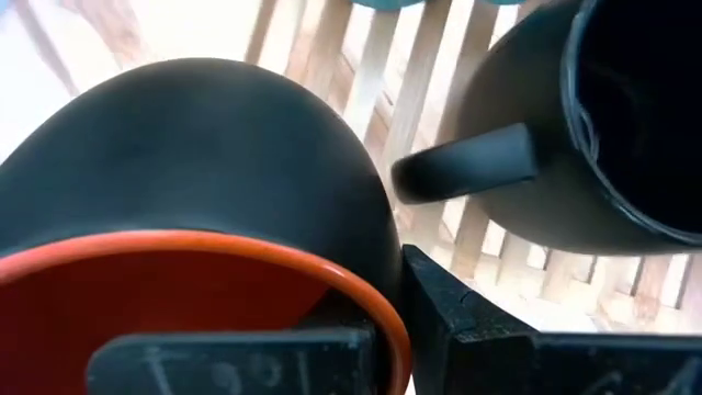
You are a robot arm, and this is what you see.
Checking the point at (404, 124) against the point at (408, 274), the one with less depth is the point at (408, 274).
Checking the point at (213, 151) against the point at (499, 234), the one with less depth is the point at (213, 151).
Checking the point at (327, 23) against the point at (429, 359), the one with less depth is the point at (429, 359).
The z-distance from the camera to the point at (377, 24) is 21.0 cm.
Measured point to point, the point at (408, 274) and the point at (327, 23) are 17.4 cm apart.
